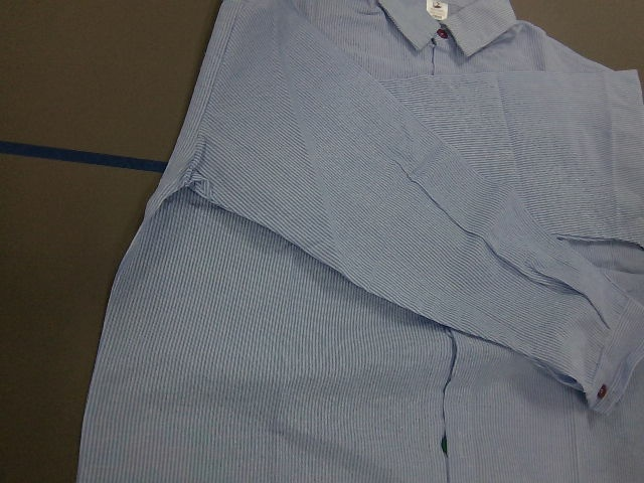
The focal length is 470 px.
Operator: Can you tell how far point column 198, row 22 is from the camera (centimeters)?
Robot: It's 42.7 centimeters away.
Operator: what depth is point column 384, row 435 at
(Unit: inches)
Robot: Estimated at 14.2 inches.
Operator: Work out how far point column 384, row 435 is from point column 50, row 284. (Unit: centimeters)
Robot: It comes to 27.0 centimeters.
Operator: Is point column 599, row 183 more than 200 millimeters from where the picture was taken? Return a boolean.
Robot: True
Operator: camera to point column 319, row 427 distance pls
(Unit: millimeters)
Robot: Close to 348 millimeters.
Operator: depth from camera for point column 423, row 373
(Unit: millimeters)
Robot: I'd say 381 millimeters.
